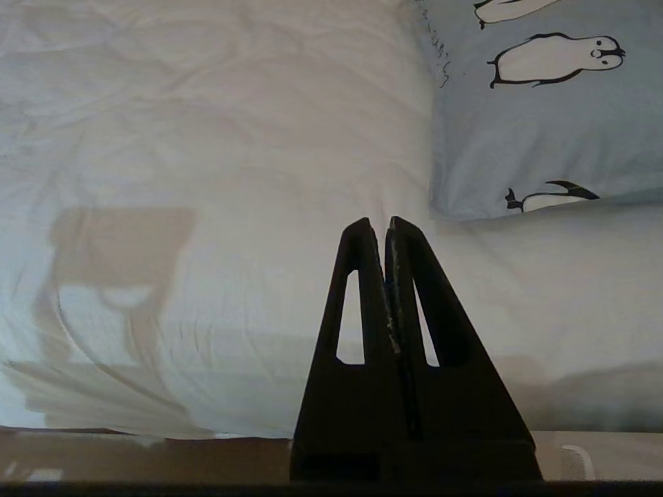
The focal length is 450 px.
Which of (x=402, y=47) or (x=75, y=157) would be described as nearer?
(x=75, y=157)

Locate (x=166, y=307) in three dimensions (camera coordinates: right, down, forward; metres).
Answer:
(-0.152, 0.055, 0.417)

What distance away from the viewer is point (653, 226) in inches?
17.28

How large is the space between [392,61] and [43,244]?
1.685 ft

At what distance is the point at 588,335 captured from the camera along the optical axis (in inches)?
15.14

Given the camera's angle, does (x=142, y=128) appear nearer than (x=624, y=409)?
No

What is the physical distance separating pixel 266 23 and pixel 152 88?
23.3 centimetres

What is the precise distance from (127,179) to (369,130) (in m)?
0.285

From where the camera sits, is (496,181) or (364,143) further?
(364,143)

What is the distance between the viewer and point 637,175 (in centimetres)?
39.2

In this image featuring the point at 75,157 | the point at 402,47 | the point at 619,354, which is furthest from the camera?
the point at 402,47

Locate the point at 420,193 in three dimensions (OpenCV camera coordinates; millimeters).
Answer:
(97, -60, 481)

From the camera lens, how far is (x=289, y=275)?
42.1 cm

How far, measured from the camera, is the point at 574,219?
446mm

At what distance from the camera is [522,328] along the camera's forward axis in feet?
1.278

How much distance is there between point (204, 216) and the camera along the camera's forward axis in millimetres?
463

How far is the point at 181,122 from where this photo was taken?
21.89 inches

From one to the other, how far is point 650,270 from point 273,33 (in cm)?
61.1

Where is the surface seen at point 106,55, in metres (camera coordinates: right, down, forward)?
(-0.329, -0.282, 0.659)

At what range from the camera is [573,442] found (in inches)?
14.74

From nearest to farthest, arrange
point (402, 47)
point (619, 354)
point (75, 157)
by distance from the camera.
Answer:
1. point (619, 354)
2. point (75, 157)
3. point (402, 47)

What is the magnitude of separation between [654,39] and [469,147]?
19.6 centimetres

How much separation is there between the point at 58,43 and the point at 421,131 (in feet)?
1.859
